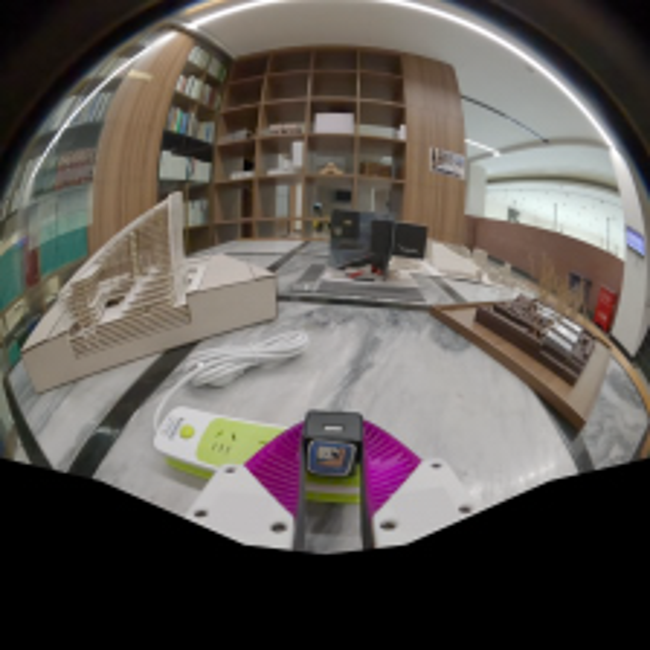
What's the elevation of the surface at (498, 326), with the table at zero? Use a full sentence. Measured up from the table, the surface at (498, 326) is at 0.023 m.
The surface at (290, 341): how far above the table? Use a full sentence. The surface at (290, 341) is 0.028 m above the table.
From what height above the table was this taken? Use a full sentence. The lens's height over the table is 0.207 m.
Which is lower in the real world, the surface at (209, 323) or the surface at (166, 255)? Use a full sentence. Of the surface at (209, 323) and the surface at (166, 255), the surface at (209, 323) is lower.
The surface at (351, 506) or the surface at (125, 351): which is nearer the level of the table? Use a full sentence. The one that's lower is the surface at (351, 506).
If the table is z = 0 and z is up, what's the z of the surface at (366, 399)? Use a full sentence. Relative to the table, the height of the surface at (366, 399) is 0.000 m.
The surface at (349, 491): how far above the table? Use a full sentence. Measured up from the table, the surface at (349, 491) is at 0.029 m.
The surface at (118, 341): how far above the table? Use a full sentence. Measured up from the table, the surface at (118, 341) is at 0.045 m.
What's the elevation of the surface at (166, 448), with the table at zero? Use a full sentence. Relative to the table, the height of the surface at (166, 448) is 0.030 m.
